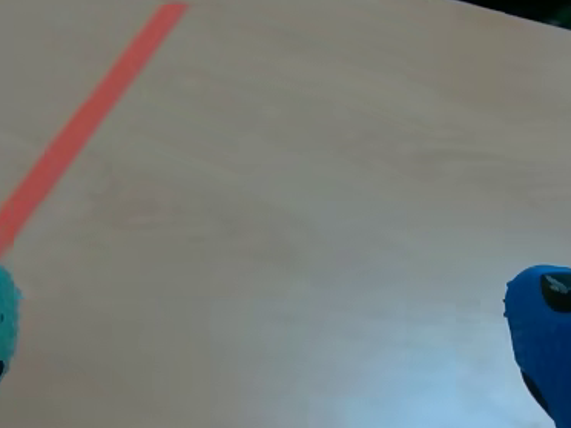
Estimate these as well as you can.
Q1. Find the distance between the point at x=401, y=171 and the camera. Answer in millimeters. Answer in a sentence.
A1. Measured from the camera, the point at x=401, y=171 is 403 mm away.

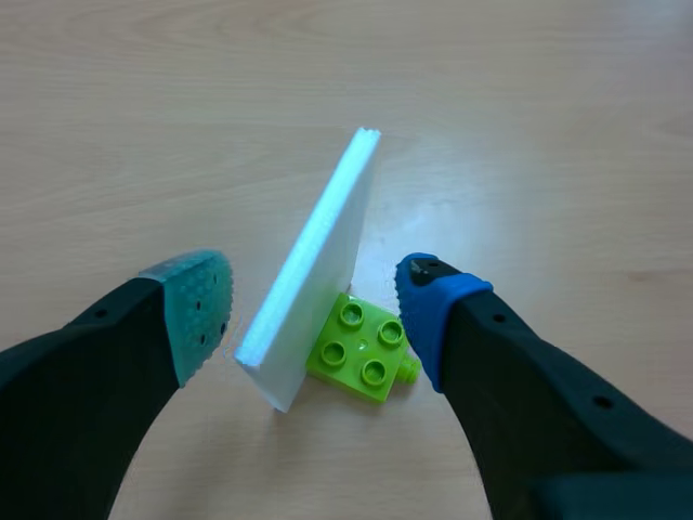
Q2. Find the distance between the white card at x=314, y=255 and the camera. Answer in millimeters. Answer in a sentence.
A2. Measured from the camera, the white card at x=314, y=255 is 89 mm away.

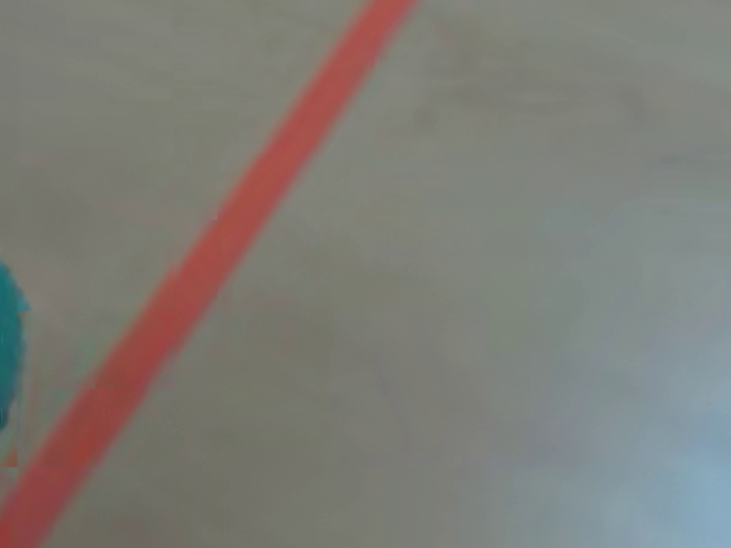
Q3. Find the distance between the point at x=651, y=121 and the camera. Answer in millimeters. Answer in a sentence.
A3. Measured from the camera, the point at x=651, y=121 is 375 mm away.

